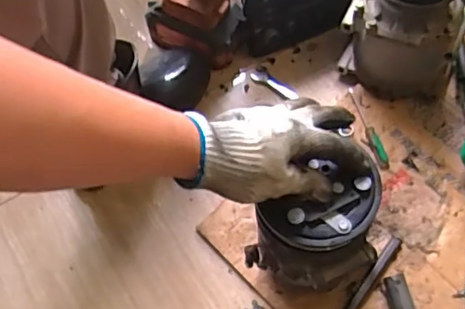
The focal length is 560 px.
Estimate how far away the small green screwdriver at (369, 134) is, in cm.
74.5
